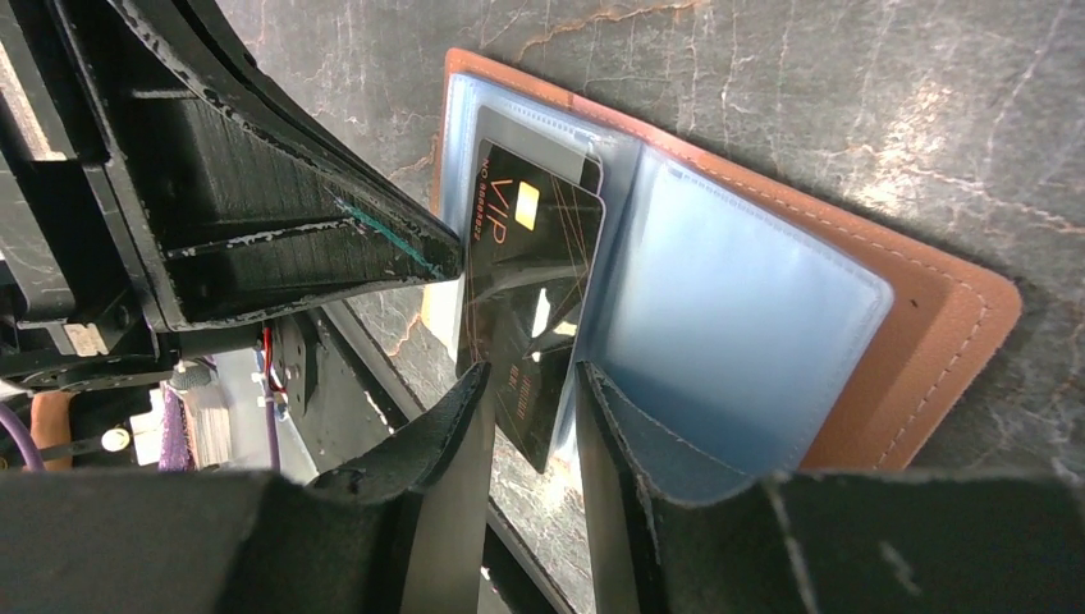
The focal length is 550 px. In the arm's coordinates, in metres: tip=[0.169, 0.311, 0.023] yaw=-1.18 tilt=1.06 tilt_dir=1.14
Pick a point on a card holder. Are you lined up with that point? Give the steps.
Card holder: at (943, 306)
Going straight down, the gripper lands at: (546, 369)
Error right in the picture ≈ 0.087 m
Error up in the picture ≈ 0.029 m
Picture right, in the arm's axes = (cos(yaw), sin(yaw)) = (cos(-1.18), sin(-1.18)) = (0.381, -0.925)
Picture up, in the arm's axes = (-sin(yaw), cos(yaw)) = (0.925, 0.381)
Move = error right × picture right + error up × picture up = 0.087 × (0.381, -0.925) + 0.029 × (0.925, 0.381) = (0.060, -0.069) m
Goal = tip + move = (0.169, 0.311) + (0.060, -0.069) = (0.229, 0.242) m
Length of the move = √(0.060² + (-0.069)²) = 0.091 m
Lined up (within 0.02 m)? 0.091 ≥ 0.02, so no
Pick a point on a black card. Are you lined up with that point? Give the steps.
Black card: at (536, 216)
Going straight down, the gripper lands at: (546, 369)
Error right in the picture ≈ -0.002 m
Error up in the picture ≈ 0.042 m
Picture right, in the arm's axes = (cos(yaw), sin(yaw)) = (cos(-1.18), sin(-1.18)) = (0.381, -0.925)
Picture up, in the arm's axes = (-sin(yaw), cos(yaw)) = (0.925, 0.381)
Move = error right × picture right + error up × picture up = -0.002 × (0.381, -0.925) + 0.042 × (0.925, 0.381) = (0.038, 0.018) m
Goal = tip + move = (0.169, 0.311) + (0.038, 0.018) = (0.207, 0.329) m
Length of the move = √(0.038² + 0.018²) = 0.042 m
Lined up (within 0.02 m)? 0.042 ≥ 0.02, so no
